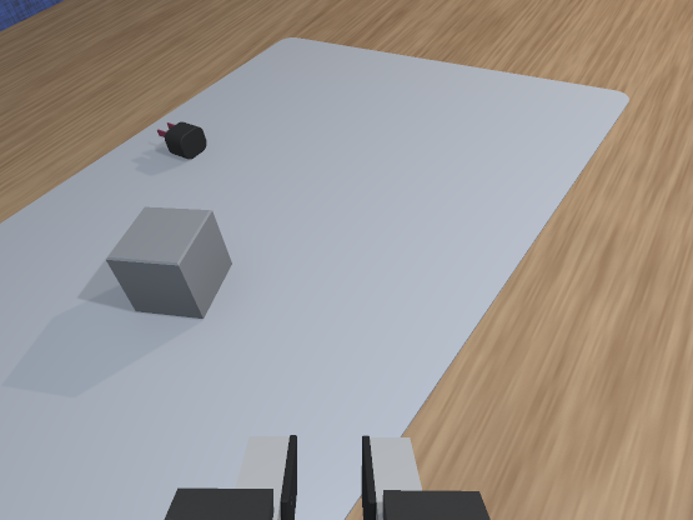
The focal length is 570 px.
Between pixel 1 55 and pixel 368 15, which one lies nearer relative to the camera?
pixel 368 15

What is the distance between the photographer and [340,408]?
0.316 m

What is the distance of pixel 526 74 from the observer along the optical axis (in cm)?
55.7

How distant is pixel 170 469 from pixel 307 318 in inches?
4.72

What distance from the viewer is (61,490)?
30.2 centimetres

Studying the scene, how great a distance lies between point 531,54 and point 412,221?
0.921 feet

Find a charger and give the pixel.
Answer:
(184, 139)

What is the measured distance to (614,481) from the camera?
0.890 ft

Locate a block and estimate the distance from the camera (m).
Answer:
[171,261], 0.344 m

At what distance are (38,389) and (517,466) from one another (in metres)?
0.287

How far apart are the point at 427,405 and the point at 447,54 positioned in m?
0.426

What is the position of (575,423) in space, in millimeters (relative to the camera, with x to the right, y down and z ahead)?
(116, 83, 295)

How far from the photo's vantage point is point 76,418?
0.334 m

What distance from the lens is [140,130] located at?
58.3cm

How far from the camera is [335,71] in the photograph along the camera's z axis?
614 mm

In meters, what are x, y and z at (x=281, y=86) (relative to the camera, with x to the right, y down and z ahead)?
(-0.069, -0.185, 0.606)

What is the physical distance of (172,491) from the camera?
29.3cm

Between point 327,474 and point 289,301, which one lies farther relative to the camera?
point 289,301

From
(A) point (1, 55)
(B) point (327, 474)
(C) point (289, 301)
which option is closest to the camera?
(B) point (327, 474)
